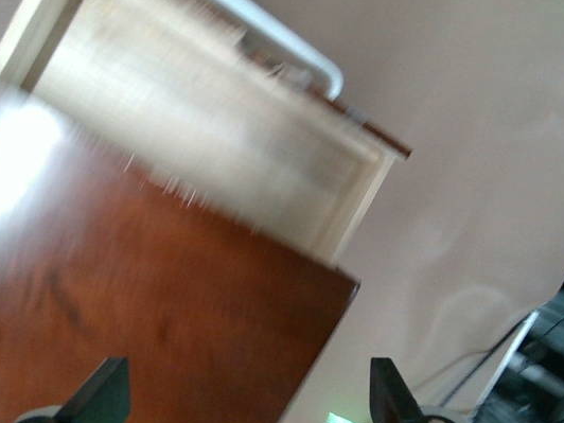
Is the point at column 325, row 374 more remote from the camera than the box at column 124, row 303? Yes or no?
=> Yes
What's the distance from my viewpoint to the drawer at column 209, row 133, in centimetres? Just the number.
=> 37.8
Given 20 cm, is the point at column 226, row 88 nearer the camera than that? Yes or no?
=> No
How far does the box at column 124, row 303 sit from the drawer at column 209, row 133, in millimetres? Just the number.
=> 167
